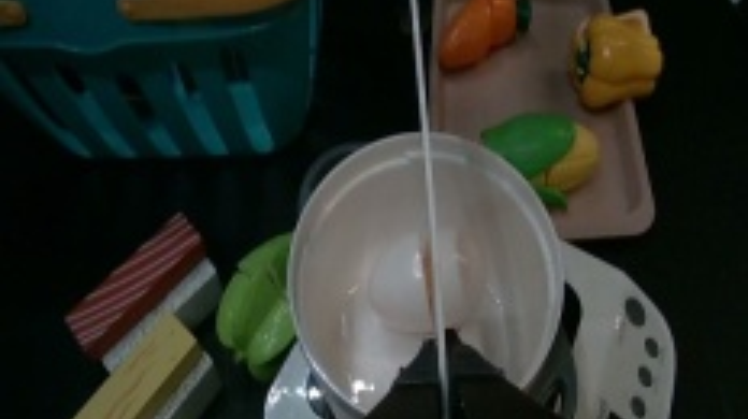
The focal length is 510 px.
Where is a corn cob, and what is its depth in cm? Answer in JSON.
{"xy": [556, 162], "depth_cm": 31.6}
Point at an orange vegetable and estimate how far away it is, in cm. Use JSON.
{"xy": [478, 24], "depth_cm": 37.3}
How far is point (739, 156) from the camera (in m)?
0.36
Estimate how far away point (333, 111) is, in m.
0.38
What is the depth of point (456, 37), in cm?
37.1
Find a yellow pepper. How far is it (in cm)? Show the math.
Position in the image: (614, 56)
Opposite edges: (576, 70), (659, 44)
Size in the image = √((659 - 576)² + (70 - 44)²) = 87 px
Real size ≈ 5.7 cm
Depth = focal length × real size / size in the image = 510 × 5.7 / 87 = 33.4 cm
